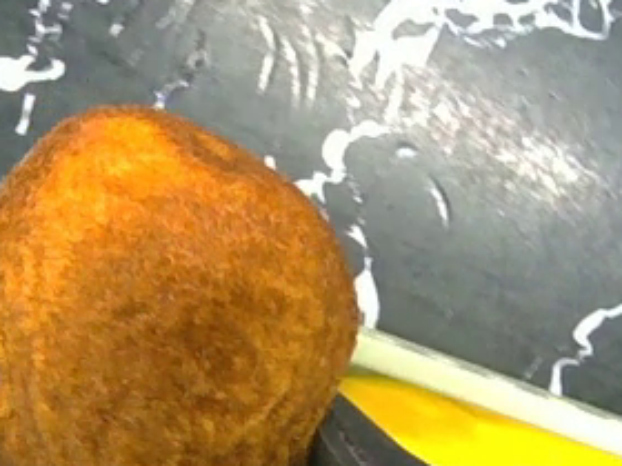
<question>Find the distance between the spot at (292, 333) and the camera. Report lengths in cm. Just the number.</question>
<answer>11.2</answer>
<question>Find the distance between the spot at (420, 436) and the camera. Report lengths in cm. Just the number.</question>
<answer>22.9</answer>
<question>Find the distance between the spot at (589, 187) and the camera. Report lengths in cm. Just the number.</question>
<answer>26.3</answer>
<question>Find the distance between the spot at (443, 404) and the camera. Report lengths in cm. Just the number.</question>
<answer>23.3</answer>
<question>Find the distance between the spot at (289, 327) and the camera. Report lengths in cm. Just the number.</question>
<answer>11.2</answer>
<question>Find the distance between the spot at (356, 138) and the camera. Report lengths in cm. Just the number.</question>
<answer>26.2</answer>
